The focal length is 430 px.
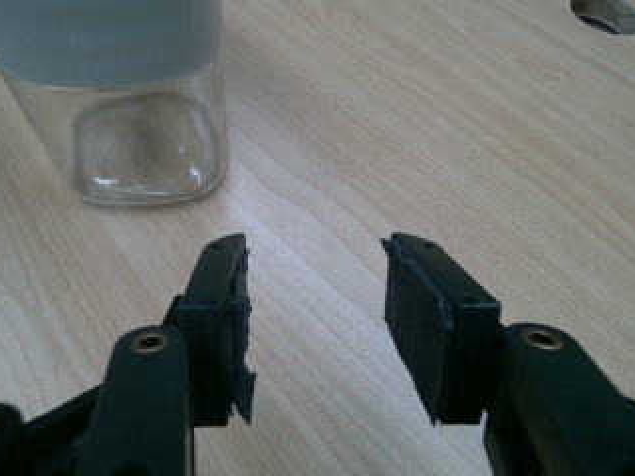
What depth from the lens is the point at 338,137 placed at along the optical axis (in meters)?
0.22

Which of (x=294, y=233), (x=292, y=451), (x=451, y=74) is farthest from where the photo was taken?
(x=451, y=74)

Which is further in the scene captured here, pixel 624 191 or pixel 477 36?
pixel 477 36

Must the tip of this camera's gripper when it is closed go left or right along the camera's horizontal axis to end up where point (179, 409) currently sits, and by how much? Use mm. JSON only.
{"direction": "left", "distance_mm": 17}

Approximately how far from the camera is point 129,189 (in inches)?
7.25

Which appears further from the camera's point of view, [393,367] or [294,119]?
[294,119]

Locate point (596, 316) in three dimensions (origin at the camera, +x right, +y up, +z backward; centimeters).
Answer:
(11.6, -3.3, -19.1)

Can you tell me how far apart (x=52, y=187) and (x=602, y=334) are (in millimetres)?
244

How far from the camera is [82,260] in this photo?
168 mm

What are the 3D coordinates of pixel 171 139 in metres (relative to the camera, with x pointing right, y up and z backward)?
(-0.068, 0.046, -0.195)

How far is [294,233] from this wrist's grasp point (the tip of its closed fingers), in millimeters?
78

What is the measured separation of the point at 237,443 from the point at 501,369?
0.10 m

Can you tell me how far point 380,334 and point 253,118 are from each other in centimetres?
12.7

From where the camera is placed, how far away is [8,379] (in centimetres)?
14.1

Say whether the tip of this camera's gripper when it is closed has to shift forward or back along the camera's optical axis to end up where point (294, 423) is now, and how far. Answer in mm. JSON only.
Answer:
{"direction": "forward", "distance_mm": 37}

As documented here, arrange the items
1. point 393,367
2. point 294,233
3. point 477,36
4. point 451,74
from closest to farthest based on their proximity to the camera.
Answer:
1. point 393,367
2. point 294,233
3. point 451,74
4. point 477,36

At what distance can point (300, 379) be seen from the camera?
0.518 ft

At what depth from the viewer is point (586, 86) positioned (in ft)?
0.90

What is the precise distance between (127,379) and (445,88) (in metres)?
0.25

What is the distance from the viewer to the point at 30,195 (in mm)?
180

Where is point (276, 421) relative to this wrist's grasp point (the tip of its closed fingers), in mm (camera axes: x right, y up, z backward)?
(-14, -57, -36)

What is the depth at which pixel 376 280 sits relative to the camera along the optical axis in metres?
0.18

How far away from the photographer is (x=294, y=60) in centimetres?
25.2

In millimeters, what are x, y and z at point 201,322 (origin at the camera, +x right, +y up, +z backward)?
(-19, -14, -70)

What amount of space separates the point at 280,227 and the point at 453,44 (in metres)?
0.18

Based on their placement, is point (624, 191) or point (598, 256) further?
point (624, 191)

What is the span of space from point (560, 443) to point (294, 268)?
0.13m
